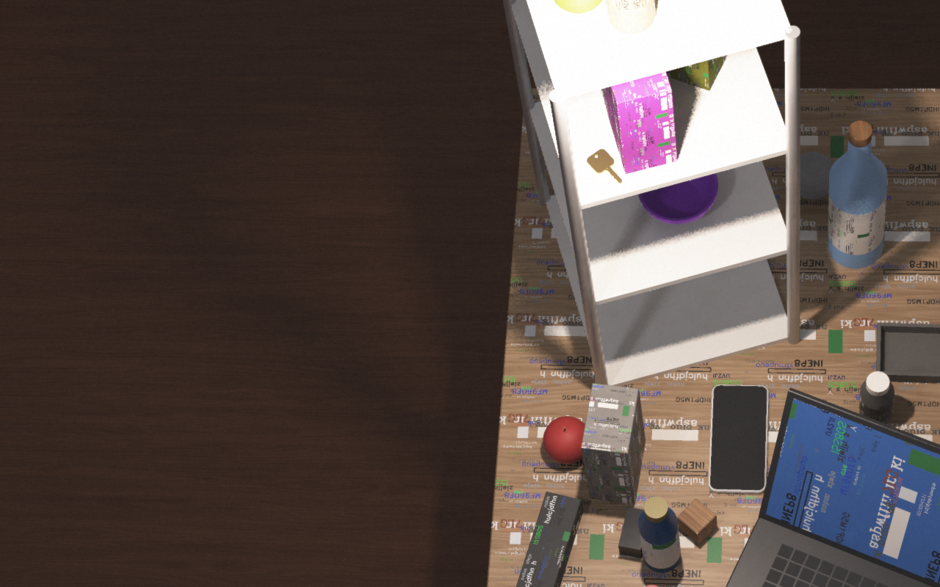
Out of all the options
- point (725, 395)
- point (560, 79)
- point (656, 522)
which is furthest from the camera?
point (725, 395)

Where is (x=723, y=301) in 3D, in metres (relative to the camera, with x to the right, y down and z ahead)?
(0.348, 0.012, 3.458)

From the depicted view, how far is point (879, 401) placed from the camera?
329.2cm

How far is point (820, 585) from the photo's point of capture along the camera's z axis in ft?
10.65

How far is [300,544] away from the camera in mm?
4305

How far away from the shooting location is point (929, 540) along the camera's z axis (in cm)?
319.2

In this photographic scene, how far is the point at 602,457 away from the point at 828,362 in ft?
1.25

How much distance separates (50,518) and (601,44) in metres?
1.93

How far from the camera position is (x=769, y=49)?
15.314 feet

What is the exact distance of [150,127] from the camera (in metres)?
4.74

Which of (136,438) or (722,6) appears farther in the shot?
(136,438)

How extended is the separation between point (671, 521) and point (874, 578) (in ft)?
0.93

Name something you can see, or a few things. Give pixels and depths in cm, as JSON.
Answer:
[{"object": "bottle", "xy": [857, 202], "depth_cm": 330.9}]

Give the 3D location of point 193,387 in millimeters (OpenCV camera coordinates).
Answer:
(-491, 168, 4472)

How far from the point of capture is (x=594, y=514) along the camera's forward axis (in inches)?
131.59

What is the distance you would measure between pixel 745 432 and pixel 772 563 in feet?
0.63

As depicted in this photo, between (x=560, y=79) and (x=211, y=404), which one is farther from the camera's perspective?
(x=211, y=404)

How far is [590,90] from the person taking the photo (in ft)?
9.12
